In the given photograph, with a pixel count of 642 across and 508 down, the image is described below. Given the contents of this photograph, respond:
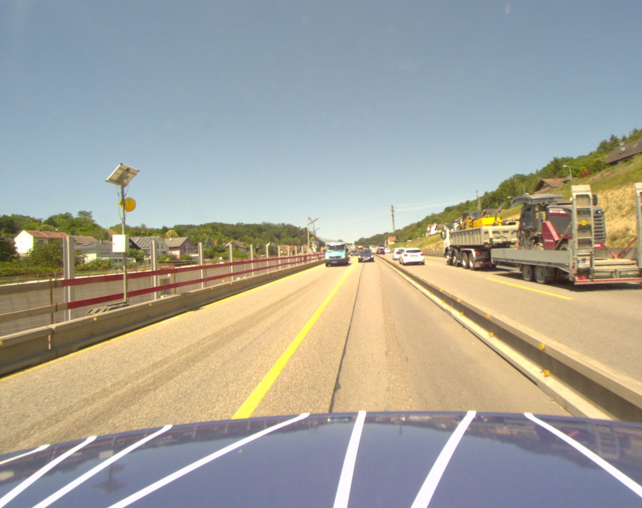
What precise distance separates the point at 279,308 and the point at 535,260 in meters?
9.11

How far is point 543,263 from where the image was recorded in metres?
10.3

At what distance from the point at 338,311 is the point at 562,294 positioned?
7004mm

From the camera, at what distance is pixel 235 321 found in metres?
8.34

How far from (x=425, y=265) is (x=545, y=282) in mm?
14254

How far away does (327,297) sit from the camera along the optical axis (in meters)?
11.3

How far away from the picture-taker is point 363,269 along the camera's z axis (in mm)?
25091

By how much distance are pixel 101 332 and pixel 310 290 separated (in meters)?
7.90

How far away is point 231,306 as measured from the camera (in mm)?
10567

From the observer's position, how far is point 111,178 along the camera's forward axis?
8.08m

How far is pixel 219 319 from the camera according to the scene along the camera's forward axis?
8.77m

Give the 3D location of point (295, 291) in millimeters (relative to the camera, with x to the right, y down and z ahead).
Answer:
(-909, 1521, 13318)

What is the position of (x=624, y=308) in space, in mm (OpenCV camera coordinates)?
(7301, 1314, 6843)

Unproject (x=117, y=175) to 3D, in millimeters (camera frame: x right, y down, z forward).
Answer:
(-4570, -1819, 8129)

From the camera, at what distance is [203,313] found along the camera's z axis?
974 cm

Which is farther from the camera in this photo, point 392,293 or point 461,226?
point 461,226

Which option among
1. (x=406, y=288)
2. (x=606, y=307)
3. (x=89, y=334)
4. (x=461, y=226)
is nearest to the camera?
(x=89, y=334)

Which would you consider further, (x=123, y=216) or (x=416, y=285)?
(x=416, y=285)

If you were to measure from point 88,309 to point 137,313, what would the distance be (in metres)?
1.14

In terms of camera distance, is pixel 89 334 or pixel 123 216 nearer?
pixel 89 334

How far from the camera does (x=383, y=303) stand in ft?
31.0

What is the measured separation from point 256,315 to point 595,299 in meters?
9.37

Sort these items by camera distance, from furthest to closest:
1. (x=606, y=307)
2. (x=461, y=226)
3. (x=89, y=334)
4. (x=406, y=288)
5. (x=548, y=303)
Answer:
(x=461, y=226), (x=406, y=288), (x=548, y=303), (x=606, y=307), (x=89, y=334)
